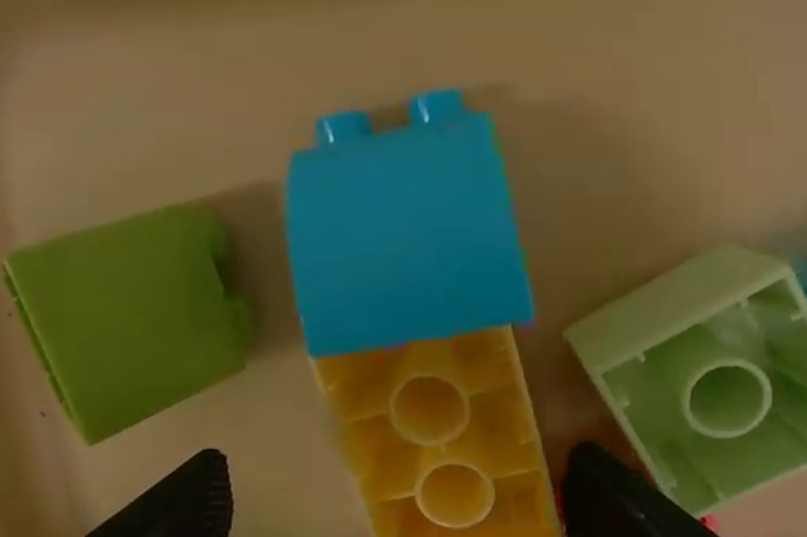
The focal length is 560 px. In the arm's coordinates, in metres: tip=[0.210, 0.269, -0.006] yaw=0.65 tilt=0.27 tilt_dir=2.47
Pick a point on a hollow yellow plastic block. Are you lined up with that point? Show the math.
Hollow yellow plastic block: at (442, 445)
Going straight down, the gripper lands at: (399, 467)
Gap right in the image ≈ 0.007 m
Gap up in the image ≈ 0.006 m
Image right, in the arm's axes = (cos(yaw), sin(yaw)) = (cos(0.65), sin(0.65)) = (0.796, 0.605)
Image up, in the arm's axes = (-sin(yaw), cos(yaw)) = (-0.605, 0.796)
Move = gap right · image right + gap up · image up = 0.007 · (0.796, 0.605) + 0.006 · (-0.605, 0.796) = (0.002, 0.009) m
New position = tip + move = (0.210, 0.269) + (0.002, 0.009) = (0.212, 0.278) m
Distance to move = √(0.002² + 0.009²) = 0.009 m
Lined up (within 0.02 m)? 0.009 < 0.02, so yes
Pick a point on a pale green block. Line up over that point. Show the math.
Pale green block: at (711, 362)
Going straight down, the gripper lands at: (399, 467)
Gap right in the image ≈ 0.051 m
Gap up in the image ≈ 0.022 m
Image right, in the arm's axes = (cos(yaw), sin(yaw)) = (cos(0.65), sin(0.65)) = (0.796, 0.605)
Image up, in the arm's axes = (-sin(yaw), cos(yaw)) = (-0.605, 0.796)
Move = gap right · image right + gap up · image up = 0.051 · (0.796, 0.605) + 0.022 · (-0.605, 0.796) = (0.027, 0.048) m
New position = tip + move = (0.210, 0.269) + (0.027, 0.048) = (0.237, 0.317) m
Distance to move = √(0.027² + 0.048²) = 0.055 m
Lined up before the move (within 0.02 m)? 0.055 ≥ 0.02, so no
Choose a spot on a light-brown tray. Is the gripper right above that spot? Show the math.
Light-brown tray: at (654, 71)
Going straight down, the gripper lands at: (399, 467)
Gap right in the image ≈ 0.045 m
Gap up in the image ≈ 0.070 m
Image right, in the arm's axes = (cos(yaw), sin(yaw)) = (cos(0.65), sin(0.65)) = (0.796, 0.605)
Image up, in the arm's axes = (-sin(yaw), cos(yaw)) = (-0.605, 0.796)
Move = gap right · image right + gap up · image up = 0.045 · (0.796, 0.605) + 0.070 · (-0.605, 0.796) = (-0.007, 0.083) m
New position = tip + move = (0.210, 0.269) + (-0.007, 0.083) = (0.203, 0.352) m
Distance to move = √((-0.007)² + 0.083²) = 0.083 m
Lined up (within 0.02 m)? 0.083 ≥ 0.02, so no
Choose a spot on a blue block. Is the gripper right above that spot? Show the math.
Blue block: at (401, 228)
Going straight down, the gripper lands at: (399, 467)
Gap right in the image ≈ 0.000 m
Gap up in the image ≈ 0.044 m
Image right, in the arm's axes = (cos(yaw), sin(yaw)) = (cos(0.65), sin(0.65)) = (0.796, 0.605)
Image up, in the arm's axes = (-sin(yaw), cos(yaw)) = (-0.605, 0.796)
Move = gap right · image right + gap up · image up = 0.000 · (0.796, 0.605) + 0.044 · (-0.605, 0.796) = (-0.027, 0.035) m
New position = tip + move = (0.210, 0.269) + (-0.027, 0.035) = (0.183, 0.304) m
Distance to move = √((-0.027)² + 0.035²) = 0.044 m
Lined up (within 0.02 m)? 0.044 ≥ 0.02, so no
